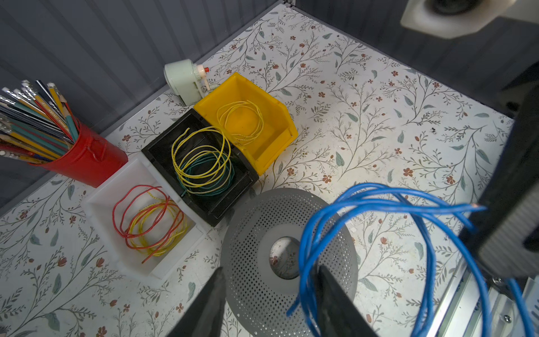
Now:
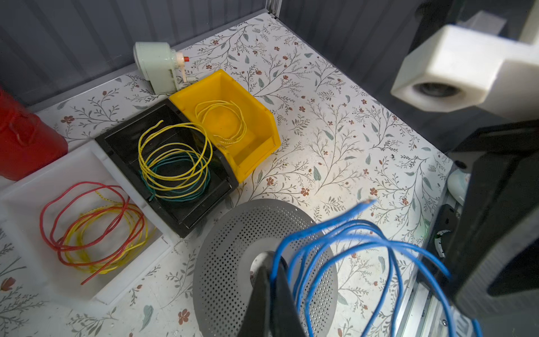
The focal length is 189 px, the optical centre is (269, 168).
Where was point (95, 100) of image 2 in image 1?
[143, 119]
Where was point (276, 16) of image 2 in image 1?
[292, 4]
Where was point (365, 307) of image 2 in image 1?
[399, 295]
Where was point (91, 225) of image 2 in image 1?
[147, 218]
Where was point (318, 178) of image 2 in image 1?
[341, 163]
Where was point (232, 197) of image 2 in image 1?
[255, 188]
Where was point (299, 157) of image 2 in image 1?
[319, 145]
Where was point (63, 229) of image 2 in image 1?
[128, 222]
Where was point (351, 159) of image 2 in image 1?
[379, 140]
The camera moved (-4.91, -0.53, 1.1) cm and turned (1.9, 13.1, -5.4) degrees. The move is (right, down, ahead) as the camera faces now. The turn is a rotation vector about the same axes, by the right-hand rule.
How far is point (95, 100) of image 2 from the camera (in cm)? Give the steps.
Match in image 1: (143, 119)
Lens distortion: small
Without the rotation = (143, 119) rotated by (-1.9, -13.1, 5.4) degrees = (76, 100)
Parallax in x = 76 - 95 = -19 px
Pixels from centre = 76 - 269 = -193 px
Depth = (focal length * move right - pixels from centre * move ahead) / parallax = (189 * (-4.91) - (-193) * 1.1) / (-19) = (-927.99 - (-212.3)) / (-19) = -715.69 / (-19) = 37.7 cm
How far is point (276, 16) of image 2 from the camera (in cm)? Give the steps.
Match in image 1: (292, 4)
Lens distortion: small, but non-square pixels can throw off triangulation
Estimated depth ≈ 67.6 cm
